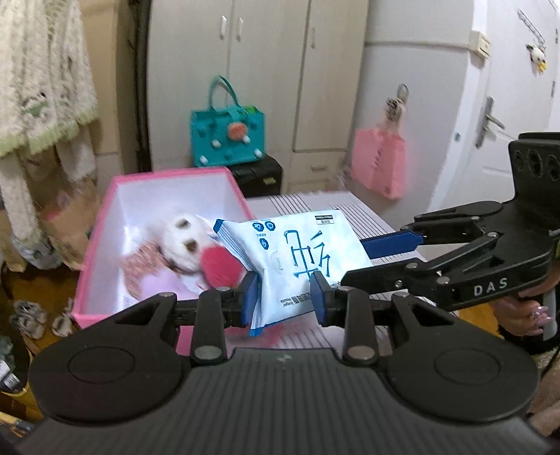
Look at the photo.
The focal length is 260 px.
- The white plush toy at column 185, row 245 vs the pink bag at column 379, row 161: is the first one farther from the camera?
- no
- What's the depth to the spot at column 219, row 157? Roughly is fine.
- ~100 centimeters
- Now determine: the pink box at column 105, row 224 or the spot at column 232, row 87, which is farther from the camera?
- the spot at column 232, row 87
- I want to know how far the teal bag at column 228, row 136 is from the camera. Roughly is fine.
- ~97 centimeters
